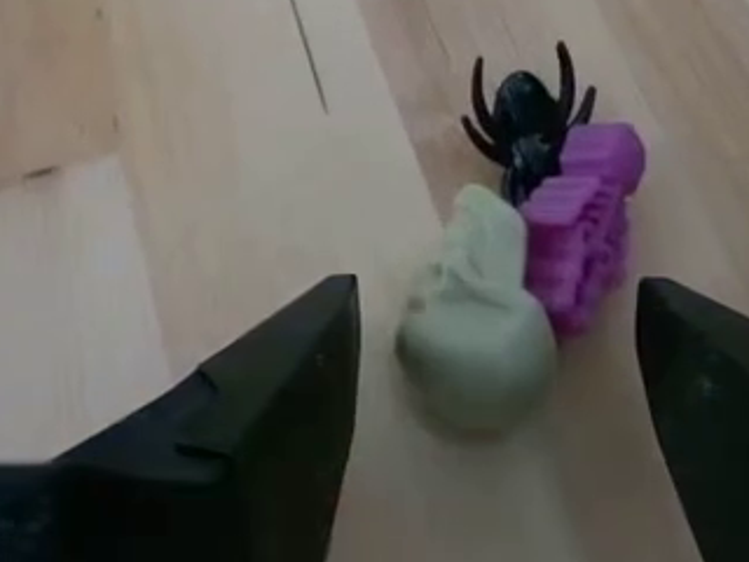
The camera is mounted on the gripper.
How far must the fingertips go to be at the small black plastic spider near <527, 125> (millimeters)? 32 millimeters
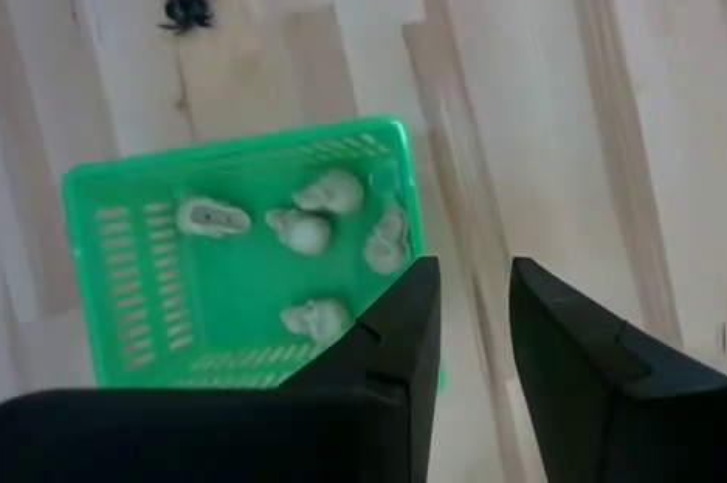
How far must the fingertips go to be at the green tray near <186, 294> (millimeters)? 209 millimeters
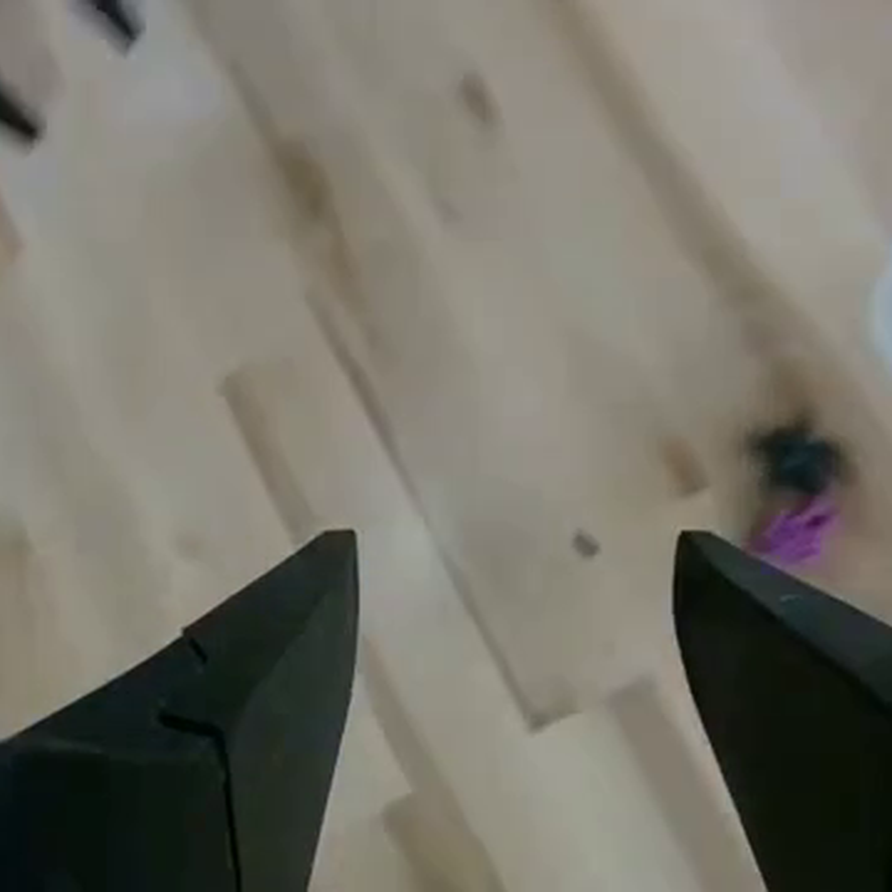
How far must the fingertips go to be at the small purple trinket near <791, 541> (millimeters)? 161 millimeters
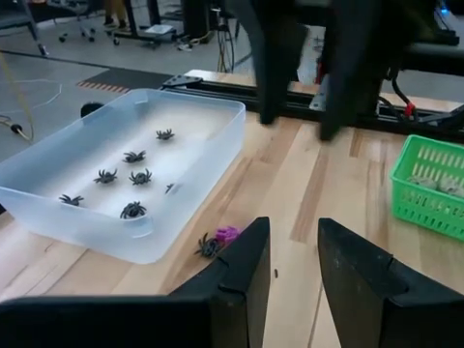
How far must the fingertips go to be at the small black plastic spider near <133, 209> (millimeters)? 289 millimeters
